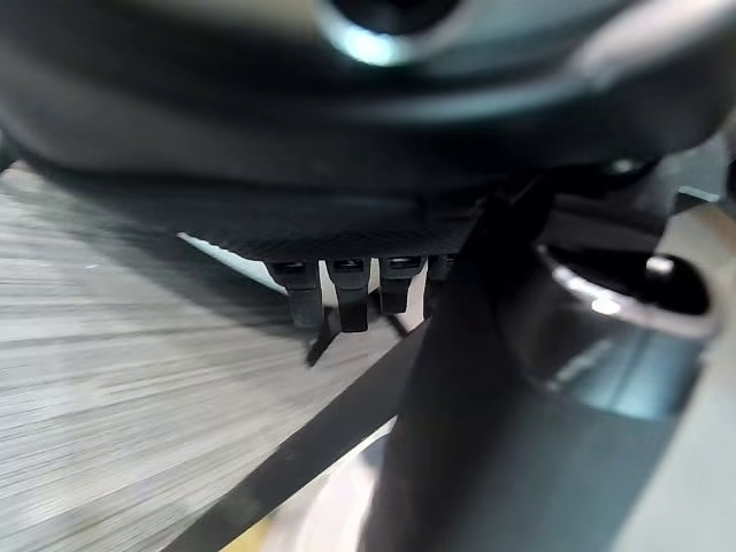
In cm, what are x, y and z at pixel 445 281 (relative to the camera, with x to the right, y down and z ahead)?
(1.3, -0.2, 7.4)

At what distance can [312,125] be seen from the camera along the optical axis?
51 mm

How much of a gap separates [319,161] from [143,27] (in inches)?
0.99

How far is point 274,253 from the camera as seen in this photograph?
8.8 centimetres

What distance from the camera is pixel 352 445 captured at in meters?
0.23

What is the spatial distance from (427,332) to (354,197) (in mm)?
36

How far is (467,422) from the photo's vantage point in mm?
68

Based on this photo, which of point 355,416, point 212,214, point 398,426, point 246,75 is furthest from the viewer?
point 355,416

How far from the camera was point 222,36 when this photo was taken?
1.61 inches

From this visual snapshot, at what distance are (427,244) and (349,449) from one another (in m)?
0.19

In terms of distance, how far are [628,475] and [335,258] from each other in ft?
0.25

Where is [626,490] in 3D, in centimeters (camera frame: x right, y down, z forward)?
(4.3, 3.5, 6.2)

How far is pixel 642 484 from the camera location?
0.06 metres

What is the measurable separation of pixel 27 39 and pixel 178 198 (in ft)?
0.09

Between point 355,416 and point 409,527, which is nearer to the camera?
point 409,527

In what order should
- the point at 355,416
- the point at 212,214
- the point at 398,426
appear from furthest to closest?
the point at 355,416 → the point at 398,426 → the point at 212,214

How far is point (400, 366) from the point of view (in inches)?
8.48

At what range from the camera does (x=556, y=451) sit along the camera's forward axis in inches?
2.34

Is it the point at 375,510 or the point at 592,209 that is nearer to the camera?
the point at 592,209

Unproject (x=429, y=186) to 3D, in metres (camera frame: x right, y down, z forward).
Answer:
(0.008, -0.018, 0.059)

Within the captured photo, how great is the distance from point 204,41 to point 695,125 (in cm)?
6.6

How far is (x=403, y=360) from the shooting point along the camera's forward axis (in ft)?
0.70
